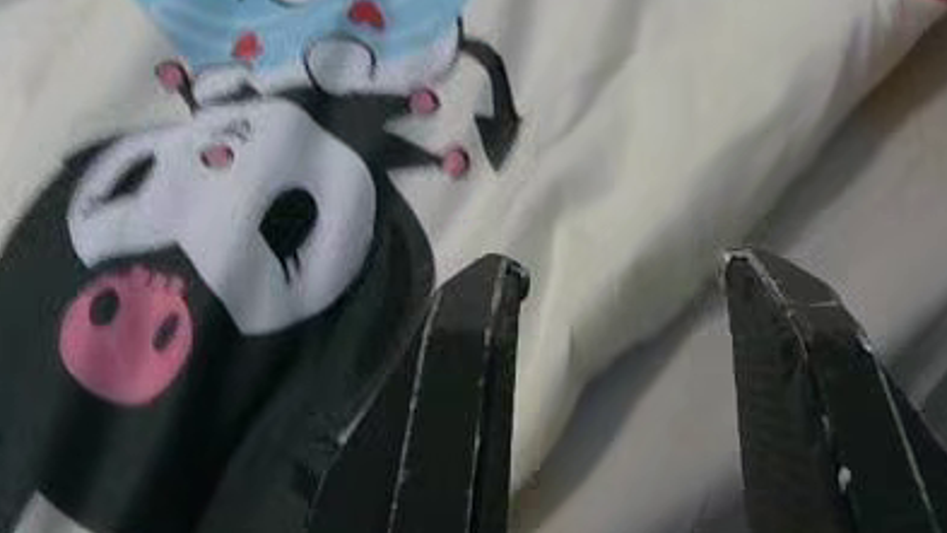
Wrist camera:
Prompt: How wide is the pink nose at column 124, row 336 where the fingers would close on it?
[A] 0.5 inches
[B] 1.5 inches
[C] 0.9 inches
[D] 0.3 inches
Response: [B]

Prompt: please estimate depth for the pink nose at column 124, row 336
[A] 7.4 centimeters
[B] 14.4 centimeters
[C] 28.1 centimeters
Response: [C]

